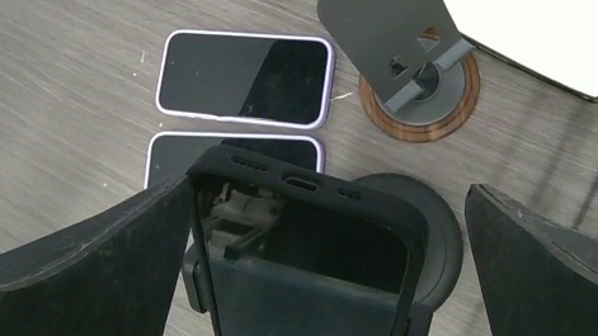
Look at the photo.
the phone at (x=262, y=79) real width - 2.9 inches.
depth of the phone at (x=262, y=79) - 16.0 inches.
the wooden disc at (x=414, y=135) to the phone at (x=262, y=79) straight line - 5.2 inches.
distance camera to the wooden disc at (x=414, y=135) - 14.9 inches.
